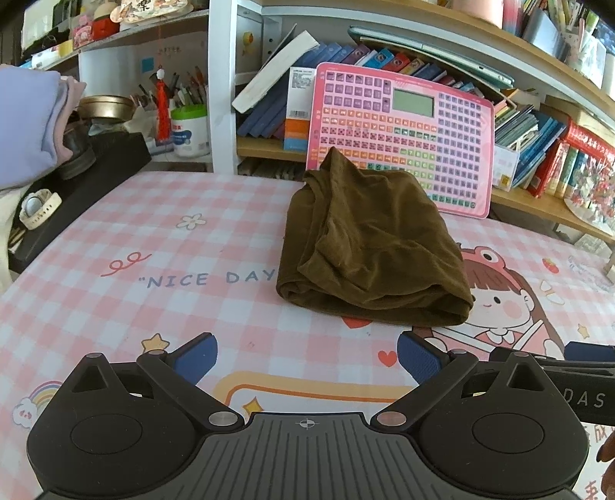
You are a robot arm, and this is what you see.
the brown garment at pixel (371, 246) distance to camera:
248 mm.
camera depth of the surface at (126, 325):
212 mm.
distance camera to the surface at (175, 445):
47 mm.
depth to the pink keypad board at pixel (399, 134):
387 mm.
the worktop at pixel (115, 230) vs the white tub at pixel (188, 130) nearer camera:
The worktop.
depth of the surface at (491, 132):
377 mm.
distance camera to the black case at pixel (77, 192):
329 mm.
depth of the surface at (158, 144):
511 mm.
